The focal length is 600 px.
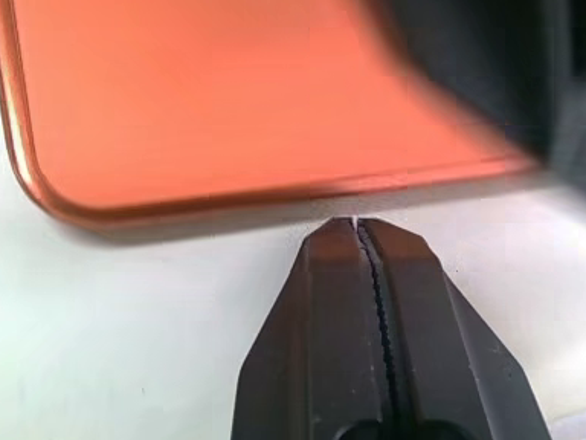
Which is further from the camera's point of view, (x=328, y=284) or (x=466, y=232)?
(x=466, y=232)

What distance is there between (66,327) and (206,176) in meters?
0.033

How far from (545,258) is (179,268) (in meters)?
0.076

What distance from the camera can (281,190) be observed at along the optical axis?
0.101 meters

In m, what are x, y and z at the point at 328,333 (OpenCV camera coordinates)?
(0.004, 0.013, 0.067)

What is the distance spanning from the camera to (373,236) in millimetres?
85

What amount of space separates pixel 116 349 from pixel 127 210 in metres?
0.022

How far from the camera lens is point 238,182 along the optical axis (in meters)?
0.099

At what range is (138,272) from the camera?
0.099 meters

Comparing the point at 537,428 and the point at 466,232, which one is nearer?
the point at 537,428

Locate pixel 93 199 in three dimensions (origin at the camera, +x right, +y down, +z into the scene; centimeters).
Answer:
(-3.1, -0.3, 9.4)

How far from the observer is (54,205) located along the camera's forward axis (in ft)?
0.306

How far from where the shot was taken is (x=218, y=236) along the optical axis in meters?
0.101

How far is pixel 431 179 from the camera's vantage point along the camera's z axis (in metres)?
0.111

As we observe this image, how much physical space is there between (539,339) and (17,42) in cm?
10.8

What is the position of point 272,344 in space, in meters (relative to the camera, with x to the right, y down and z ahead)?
(-0.002, 0.014, 0.069)

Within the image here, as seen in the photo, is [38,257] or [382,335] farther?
[38,257]

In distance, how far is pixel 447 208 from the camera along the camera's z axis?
11.6 cm

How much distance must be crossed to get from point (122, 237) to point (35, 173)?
0.054 feet

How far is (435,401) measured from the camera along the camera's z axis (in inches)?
2.38
